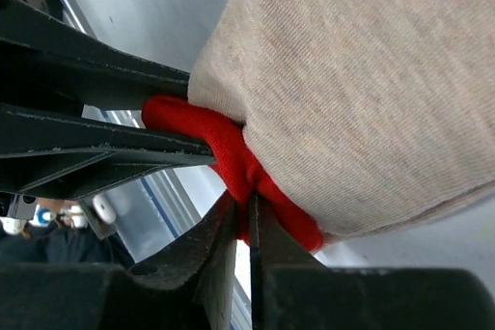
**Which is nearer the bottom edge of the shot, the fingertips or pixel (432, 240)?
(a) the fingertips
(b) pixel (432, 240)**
(b)

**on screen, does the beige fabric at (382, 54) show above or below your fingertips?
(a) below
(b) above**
(b)

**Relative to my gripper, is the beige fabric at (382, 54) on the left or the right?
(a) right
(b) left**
(a)

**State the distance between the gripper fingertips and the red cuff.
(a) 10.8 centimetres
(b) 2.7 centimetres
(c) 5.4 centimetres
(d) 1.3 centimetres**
(b)

